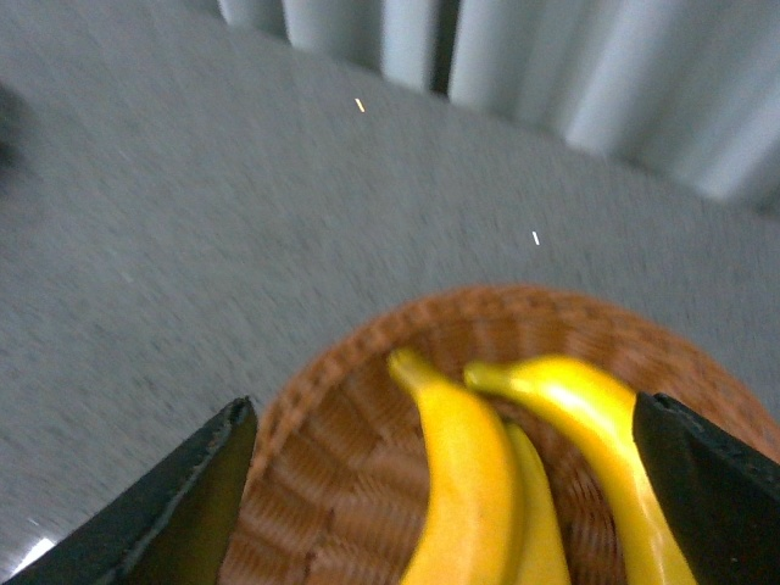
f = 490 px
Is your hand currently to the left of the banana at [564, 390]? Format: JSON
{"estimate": true}

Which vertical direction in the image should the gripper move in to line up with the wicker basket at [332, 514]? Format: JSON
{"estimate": "down"}

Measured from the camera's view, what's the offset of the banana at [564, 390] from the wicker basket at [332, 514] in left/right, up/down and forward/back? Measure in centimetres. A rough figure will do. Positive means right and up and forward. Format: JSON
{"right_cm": 11, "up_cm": 6, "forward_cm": 0}

